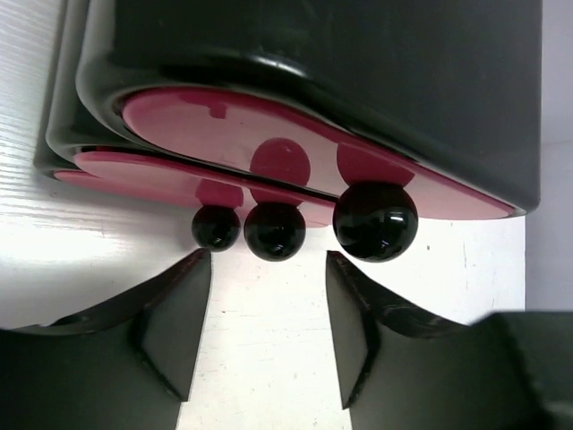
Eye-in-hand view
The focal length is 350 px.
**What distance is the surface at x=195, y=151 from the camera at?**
Roughly 10.4 centimeters

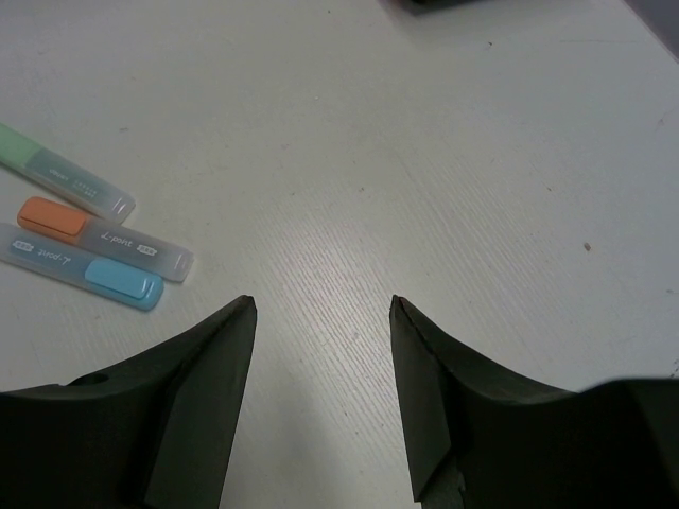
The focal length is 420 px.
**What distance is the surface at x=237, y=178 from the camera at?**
Roughly 31.3 centimeters

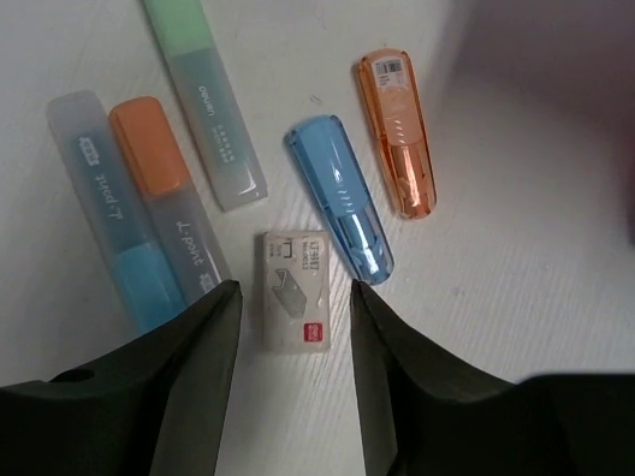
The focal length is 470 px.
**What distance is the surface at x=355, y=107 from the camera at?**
Roughly 24.1 centimeters

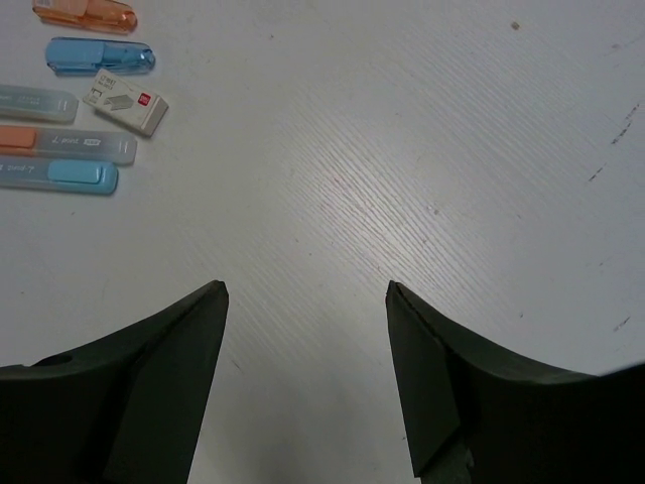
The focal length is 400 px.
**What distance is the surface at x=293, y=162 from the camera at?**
Roughly 29.5 centimeters

